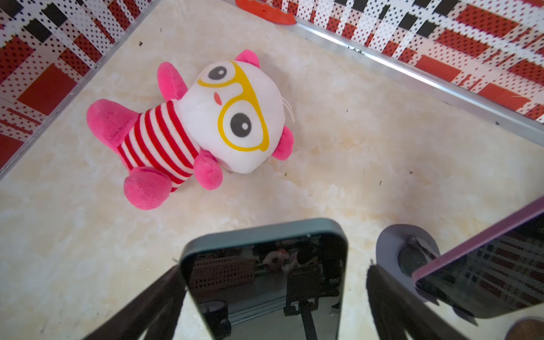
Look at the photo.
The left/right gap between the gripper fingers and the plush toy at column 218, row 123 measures 54 millimetres left.
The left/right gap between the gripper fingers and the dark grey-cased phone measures 5 millimetres left.
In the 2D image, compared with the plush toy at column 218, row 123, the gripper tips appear lower.
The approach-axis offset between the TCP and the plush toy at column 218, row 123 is 126 millimetres.
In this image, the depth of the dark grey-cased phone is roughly 84 millimetres.
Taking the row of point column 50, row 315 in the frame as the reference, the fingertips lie above it.
